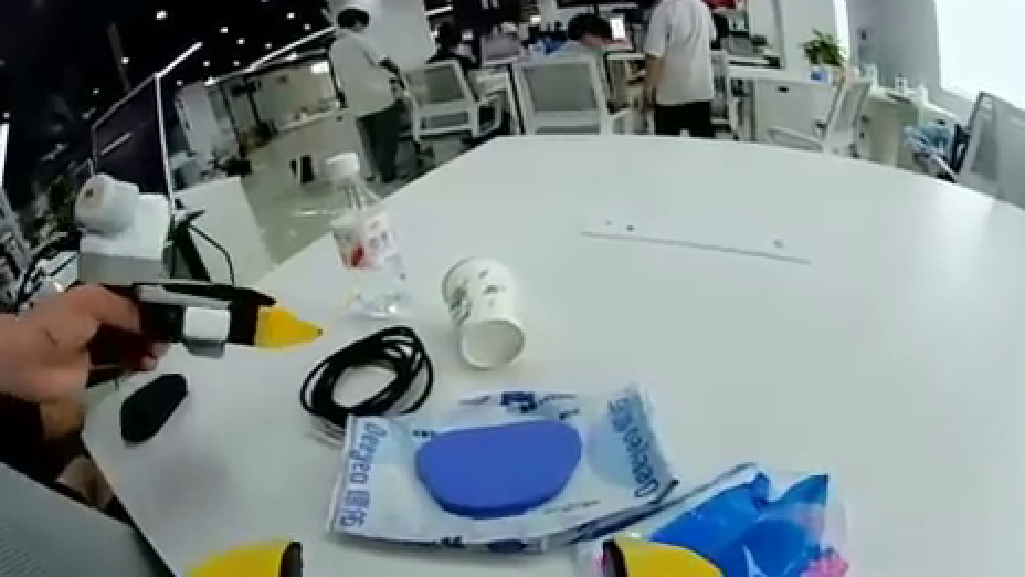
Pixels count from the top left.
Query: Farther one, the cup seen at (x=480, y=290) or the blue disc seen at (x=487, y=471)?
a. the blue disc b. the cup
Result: b
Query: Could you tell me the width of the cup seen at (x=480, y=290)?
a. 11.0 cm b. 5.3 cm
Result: b
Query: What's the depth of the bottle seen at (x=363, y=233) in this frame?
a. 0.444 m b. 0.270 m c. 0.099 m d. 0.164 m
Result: a
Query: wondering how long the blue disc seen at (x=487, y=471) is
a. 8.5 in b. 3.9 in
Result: b
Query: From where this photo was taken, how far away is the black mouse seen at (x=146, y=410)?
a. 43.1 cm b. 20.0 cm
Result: a
